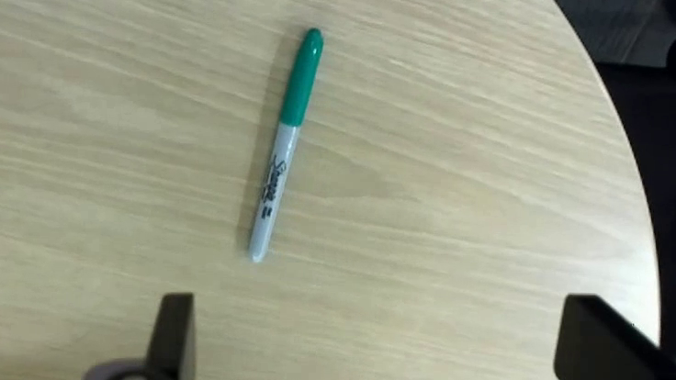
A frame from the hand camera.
What's the distance between the spot at pixel 210,363 and the spot at pixel 584,66?
A) 195 millimetres B) 280 millimetres C) 136 millimetres D) 95 millimetres
B)
How far does the camera sit from the spot at pixel 563,58?
A) 401 millimetres B) 190 millimetres
A)
what depth is the spot at pixel 584,66 at
A) 406 millimetres B) 636 millimetres
A)
